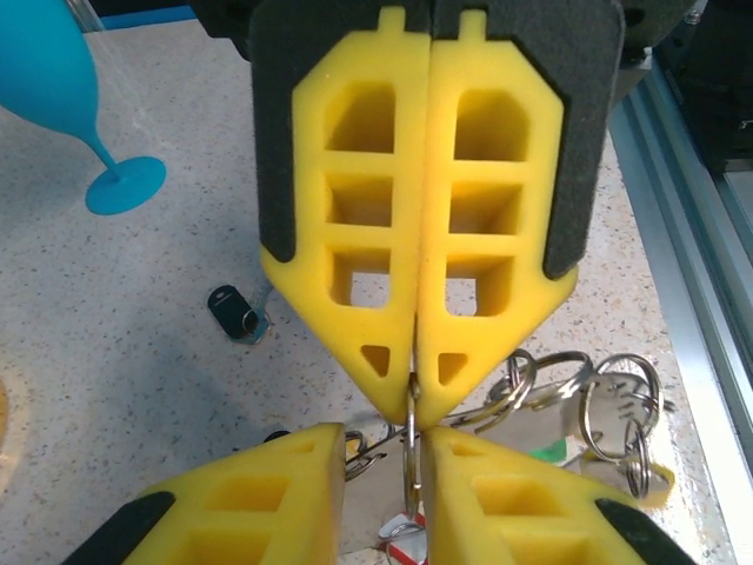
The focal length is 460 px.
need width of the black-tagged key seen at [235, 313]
I'd say 0.023 m.
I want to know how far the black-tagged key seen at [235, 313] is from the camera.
I'd say 0.300 m.
